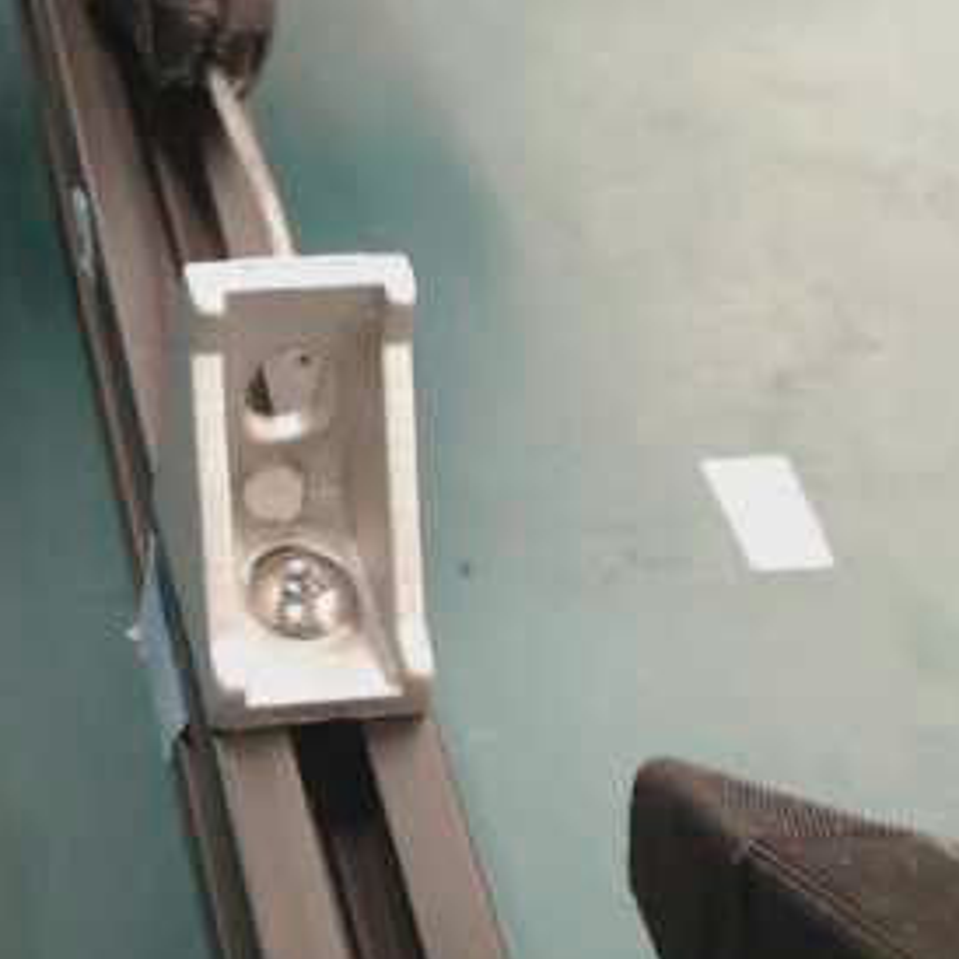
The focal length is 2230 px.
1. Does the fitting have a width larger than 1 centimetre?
Yes.
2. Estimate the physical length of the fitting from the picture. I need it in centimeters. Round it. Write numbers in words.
Four centimetres.
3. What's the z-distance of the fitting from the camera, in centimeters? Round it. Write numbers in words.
Nineteen centimetres.
